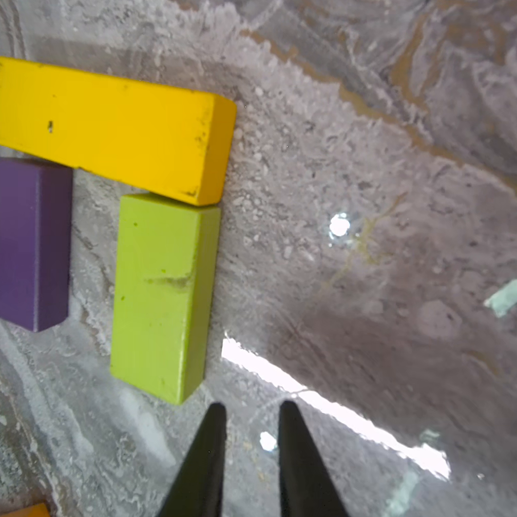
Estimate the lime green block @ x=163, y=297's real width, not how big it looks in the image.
1.3 in

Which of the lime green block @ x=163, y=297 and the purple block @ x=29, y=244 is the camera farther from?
the purple block

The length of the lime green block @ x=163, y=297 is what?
2.4 in

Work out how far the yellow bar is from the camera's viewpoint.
4.3 in

